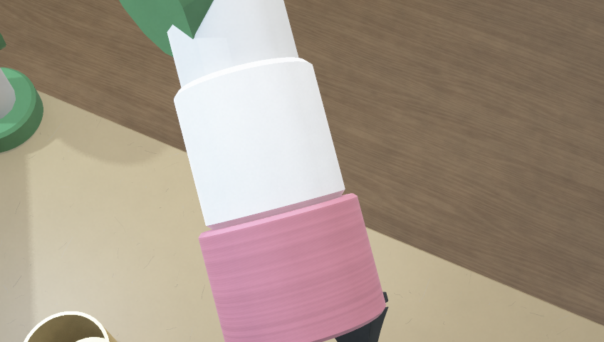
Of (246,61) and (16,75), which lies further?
(16,75)

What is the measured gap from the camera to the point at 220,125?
11.68 inches

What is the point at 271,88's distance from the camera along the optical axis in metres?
0.297

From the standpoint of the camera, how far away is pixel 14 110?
29.68 inches

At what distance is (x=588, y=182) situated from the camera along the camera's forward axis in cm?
147.4

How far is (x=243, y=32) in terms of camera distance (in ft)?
0.991

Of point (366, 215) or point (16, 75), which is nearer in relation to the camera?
point (16, 75)

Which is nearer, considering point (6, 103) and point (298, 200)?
point (298, 200)

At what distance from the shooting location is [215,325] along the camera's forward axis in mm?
677

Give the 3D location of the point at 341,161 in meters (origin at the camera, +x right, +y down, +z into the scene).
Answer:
(0.091, -0.022, 1.479)

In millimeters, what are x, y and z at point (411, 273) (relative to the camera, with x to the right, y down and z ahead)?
(121, 113, 711)

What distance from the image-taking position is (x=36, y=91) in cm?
78.3

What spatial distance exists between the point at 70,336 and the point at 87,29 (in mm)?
1167

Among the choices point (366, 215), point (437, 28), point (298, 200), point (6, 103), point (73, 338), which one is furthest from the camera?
point (437, 28)

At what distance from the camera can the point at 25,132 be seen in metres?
0.761

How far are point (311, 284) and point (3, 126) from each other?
58.3cm

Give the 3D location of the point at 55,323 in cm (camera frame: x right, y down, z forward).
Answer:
(-22.9, 14.2, 60.1)

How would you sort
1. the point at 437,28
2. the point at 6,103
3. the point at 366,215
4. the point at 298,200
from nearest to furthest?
the point at 298,200, the point at 6,103, the point at 366,215, the point at 437,28

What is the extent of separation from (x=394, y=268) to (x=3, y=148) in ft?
1.553

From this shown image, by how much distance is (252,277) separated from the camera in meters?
0.290

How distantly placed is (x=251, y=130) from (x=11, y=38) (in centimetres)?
153.1

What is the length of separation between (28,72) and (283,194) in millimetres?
1457

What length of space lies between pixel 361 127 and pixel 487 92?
332mm
